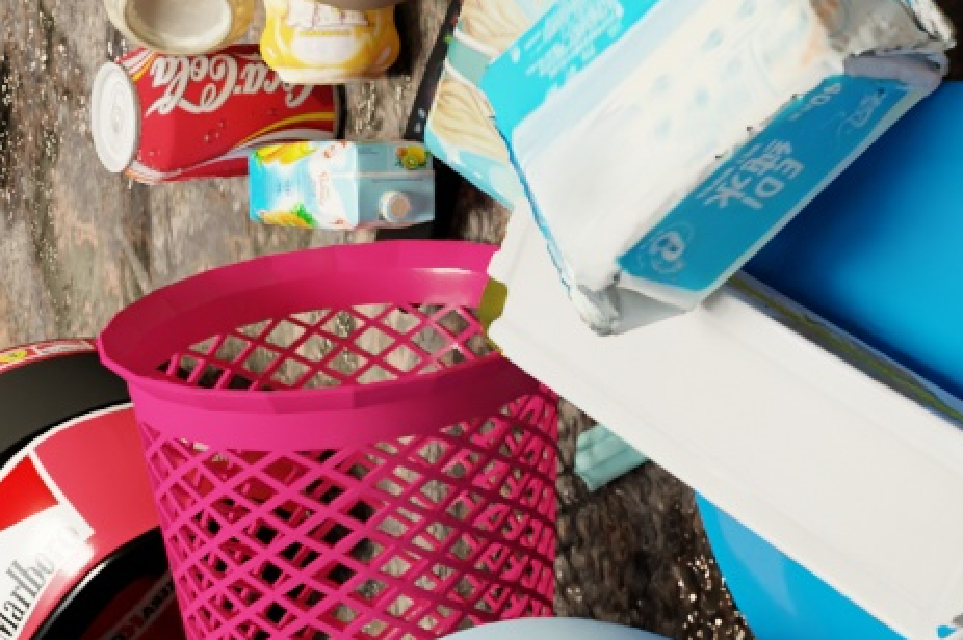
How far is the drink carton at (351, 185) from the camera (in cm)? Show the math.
Edges: (248, 185), (434, 185)
Physical size ≈ 8.2 cm
Apparent size = 434 - 248 = 186 px
Focal length ≈ 1910 px
Depth = focal length * physical size / apparent size = 1910 * 8.2 / 186 = 84.2 cm
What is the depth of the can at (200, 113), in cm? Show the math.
Edges: (89, 116), (343, 109)
Physical size ≈ 12.1 cm
Apparent size = sqrt((343 - 89)^2 + (116 - 109)^2) = 254 px
Depth = focal length * physical size / apparent size = 1910 * 12.1 / 254 = 91.0 cm
